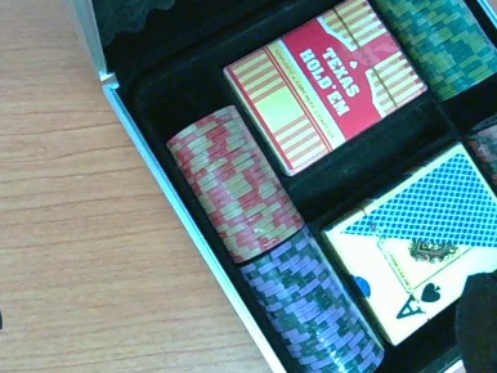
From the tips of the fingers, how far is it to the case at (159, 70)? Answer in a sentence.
Distance is 0.164 m.
